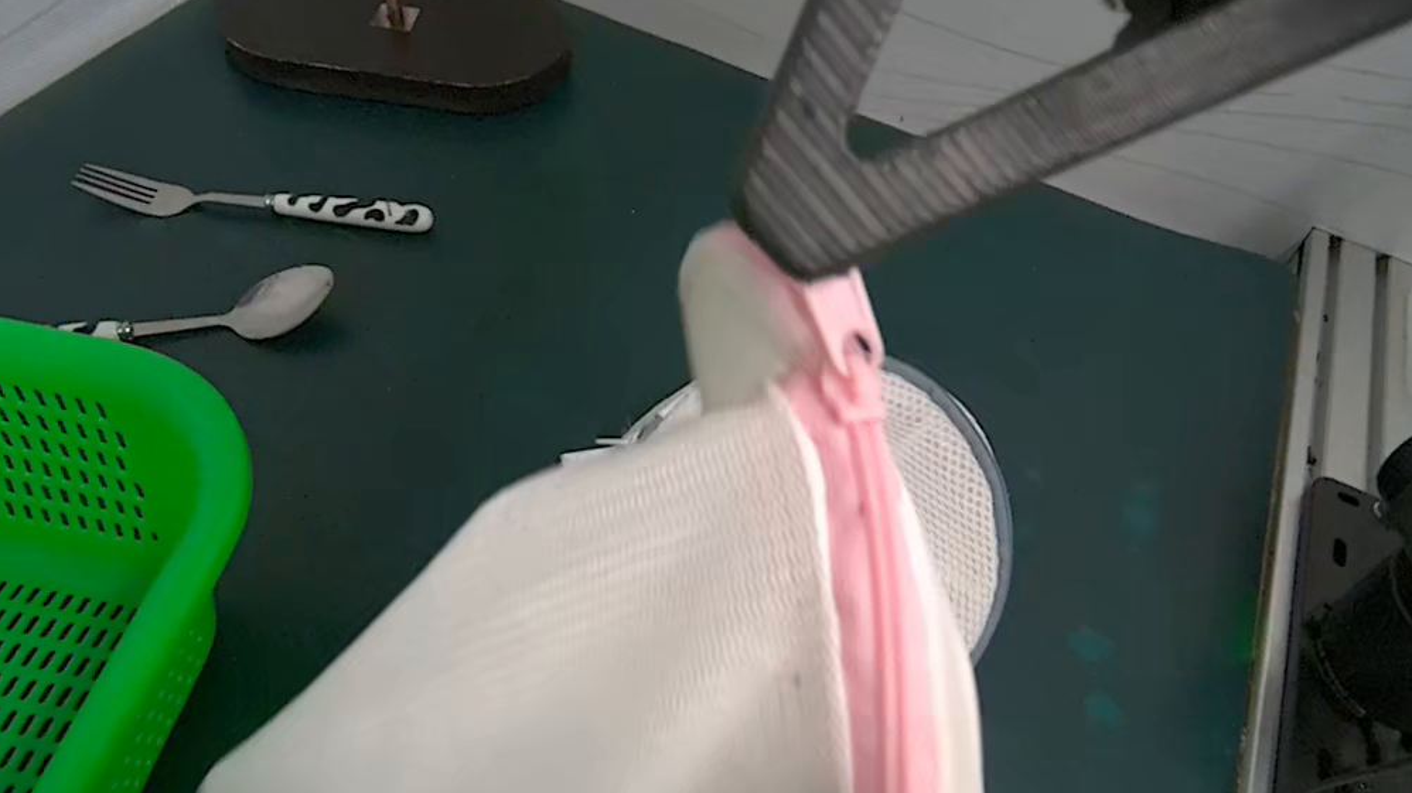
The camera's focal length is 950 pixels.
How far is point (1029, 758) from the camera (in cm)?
38.8
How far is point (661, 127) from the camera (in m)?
0.605
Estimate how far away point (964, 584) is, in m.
0.376
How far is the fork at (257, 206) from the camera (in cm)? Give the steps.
Physical span ≈ 18.9 cm
Edge pixels: (72, 184), (430, 227)
Apparent span = √((430 - 72)² + (227 - 184)²) = 361 px
Depth = focal length × physical span / apparent span = 950 × 18.9 / 361 = 49.7 cm
